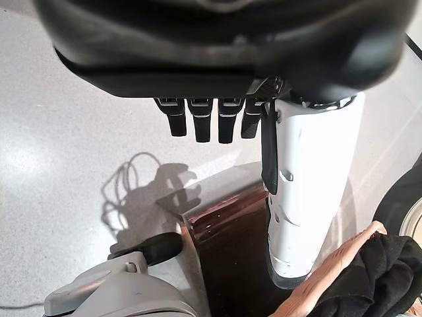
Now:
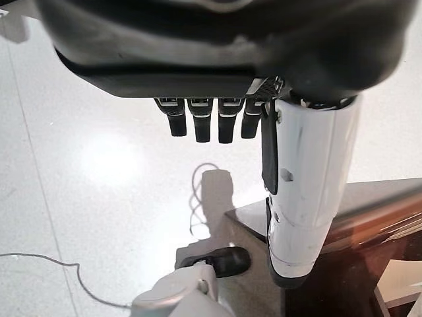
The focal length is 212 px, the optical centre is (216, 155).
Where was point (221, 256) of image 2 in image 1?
[152, 245]
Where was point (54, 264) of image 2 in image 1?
out of view
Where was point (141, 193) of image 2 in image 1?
[52, 192]
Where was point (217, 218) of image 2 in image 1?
[146, 207]
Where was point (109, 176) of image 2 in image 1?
[5, 176]
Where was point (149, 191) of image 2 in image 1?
[63, 189]
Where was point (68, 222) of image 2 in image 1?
out of view
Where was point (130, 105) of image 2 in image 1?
[29, 89]
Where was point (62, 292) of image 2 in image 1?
out of view
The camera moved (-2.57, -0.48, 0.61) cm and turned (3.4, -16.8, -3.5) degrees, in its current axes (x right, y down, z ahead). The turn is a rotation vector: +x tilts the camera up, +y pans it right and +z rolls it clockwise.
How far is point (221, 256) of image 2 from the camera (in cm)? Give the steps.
In image 1: (152, 245)
Lens distortion: small
Without the rotation = (152, 245) rotated by (-3.4, 16.8, 3.5) degrees = (210, 253)
Parallax in x = 210 − 221 = -11 px
Pixels from centre = 210 − 216 = -6 px
Depth = (focal length × move right − pixels from centre × move ahead) ÷ parallax = (212 × (-2.57) − (-6) × 0.61) ÷ (-11) = (-544.84 − (-3.66)) ÷ (-11) = -541.18 ÷ (-11) = 49.2 cm
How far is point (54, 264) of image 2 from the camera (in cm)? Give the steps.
In image 1: out of view, so can't triangulate
Depth ≈ 51.5 cm
